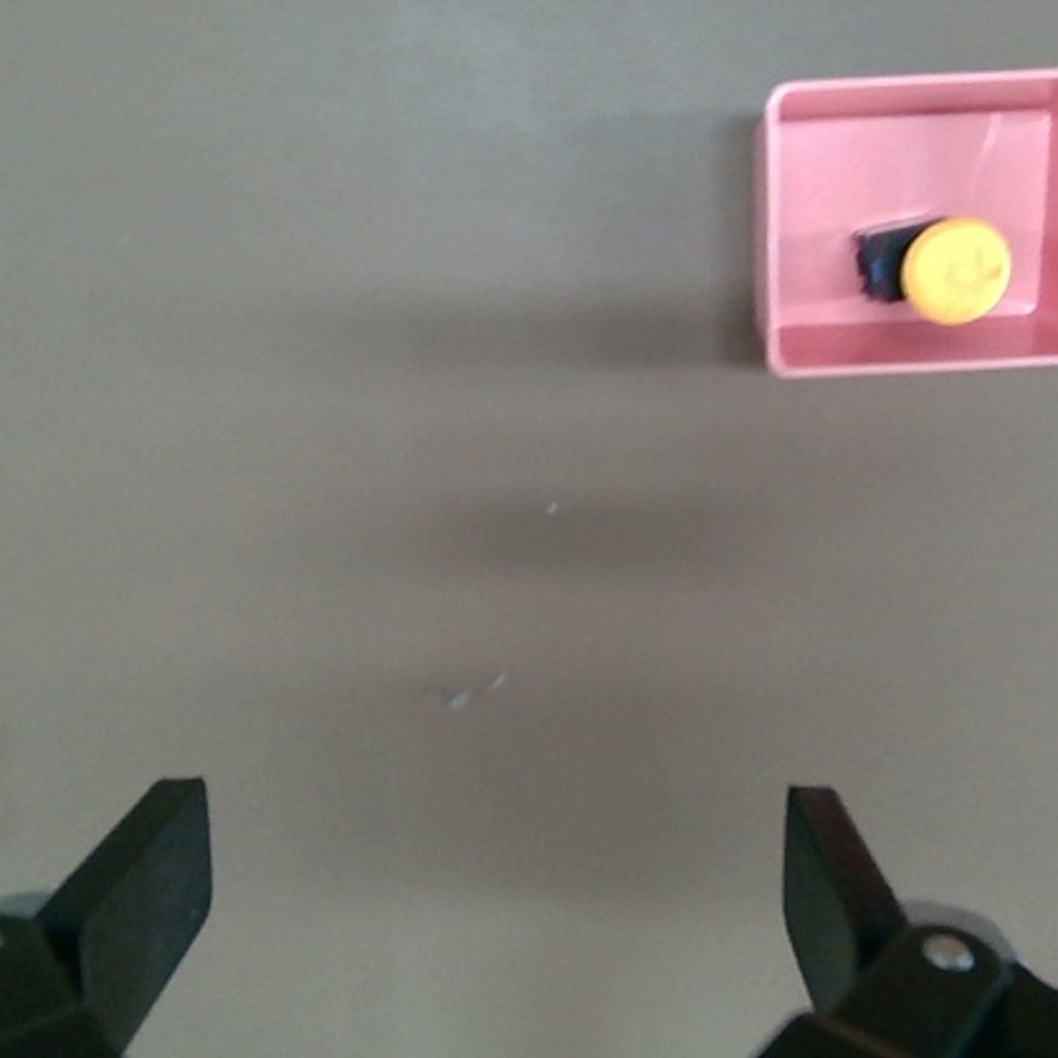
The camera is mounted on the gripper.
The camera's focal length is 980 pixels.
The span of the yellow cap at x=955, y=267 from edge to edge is 4.0 centimetres.
